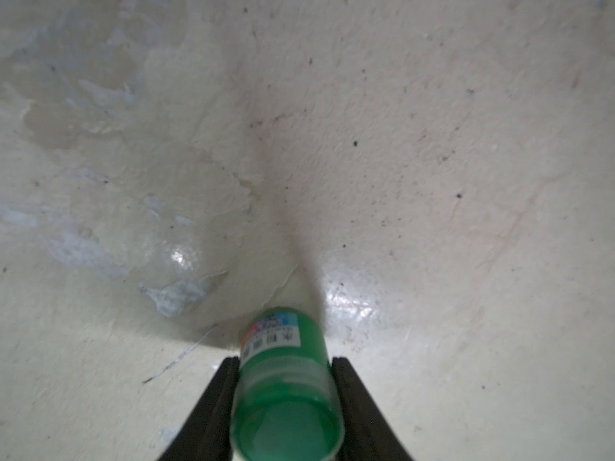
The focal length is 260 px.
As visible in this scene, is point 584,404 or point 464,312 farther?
point 584,404

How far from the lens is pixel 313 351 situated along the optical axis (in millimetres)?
83

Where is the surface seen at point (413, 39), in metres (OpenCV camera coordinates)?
(0.030, -0.052, 0.076)

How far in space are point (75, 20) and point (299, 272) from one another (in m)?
0.09

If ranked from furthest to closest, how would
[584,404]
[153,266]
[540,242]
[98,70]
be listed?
[584,404] → [540,242] → [153,266] → [98,70]

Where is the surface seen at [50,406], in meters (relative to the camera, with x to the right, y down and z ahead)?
(-0.102, 0.065, 0.095)

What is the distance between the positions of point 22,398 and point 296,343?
0.11 m

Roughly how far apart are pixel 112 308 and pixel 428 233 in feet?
0.38

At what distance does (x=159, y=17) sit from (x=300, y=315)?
0.312 feet

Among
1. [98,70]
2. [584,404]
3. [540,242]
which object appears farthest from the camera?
[584,404]

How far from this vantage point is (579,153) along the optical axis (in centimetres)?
9.8

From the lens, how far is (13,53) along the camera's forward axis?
5.9 centimetres

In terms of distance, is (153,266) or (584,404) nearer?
(153,266)

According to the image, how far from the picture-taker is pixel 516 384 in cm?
13.7

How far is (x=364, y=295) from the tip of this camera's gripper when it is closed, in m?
0.04

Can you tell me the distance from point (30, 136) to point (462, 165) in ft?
0.43

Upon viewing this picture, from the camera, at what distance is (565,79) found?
88 mm

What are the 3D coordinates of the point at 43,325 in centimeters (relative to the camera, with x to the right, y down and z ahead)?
(-9.3, 3.1, 8.4)

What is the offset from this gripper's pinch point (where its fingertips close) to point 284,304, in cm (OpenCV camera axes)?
(-0.2, -2.2, 0.2)

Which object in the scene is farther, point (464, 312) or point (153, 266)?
point (464, 312)

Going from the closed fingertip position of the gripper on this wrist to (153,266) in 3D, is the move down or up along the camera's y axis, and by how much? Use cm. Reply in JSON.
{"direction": "up", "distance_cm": 3.7}

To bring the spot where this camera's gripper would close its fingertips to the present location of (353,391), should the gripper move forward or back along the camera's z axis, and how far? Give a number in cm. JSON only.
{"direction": "back", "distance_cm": 1.9}

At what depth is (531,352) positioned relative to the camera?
130 millimetres

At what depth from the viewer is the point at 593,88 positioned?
0.298ft

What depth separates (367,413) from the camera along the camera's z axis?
0.229ft

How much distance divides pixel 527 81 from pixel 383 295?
0.266 feet

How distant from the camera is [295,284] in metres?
0.10
